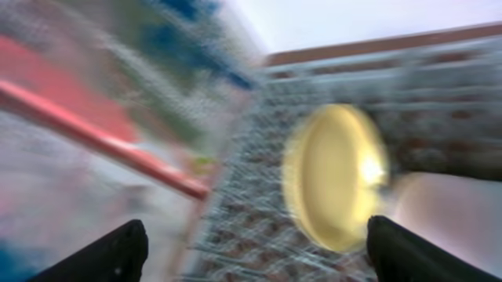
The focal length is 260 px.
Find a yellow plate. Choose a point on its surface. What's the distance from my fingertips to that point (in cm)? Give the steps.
Where the fingertips would meet: at (250, 231), depth ≈ 9.5 cm
Yellow plate: at (335, 175), depth ≈ 33.9 cm
Ahead = object depth - fingertip depth = 33.9 - 9.5 = 24.4 cm
Right of the fingertips ≈ 11.0 cm
Down from the fingertips ≈ 1.1 cm
Total distance = sqrt(ahead^2 + right^2 + down^2) = sqrt(24.4^2 + 11.0^2 + 1.1^2) = 26.8 cm
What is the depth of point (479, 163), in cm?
33.3
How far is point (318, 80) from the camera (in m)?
0.49
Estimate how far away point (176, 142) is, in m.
0.55
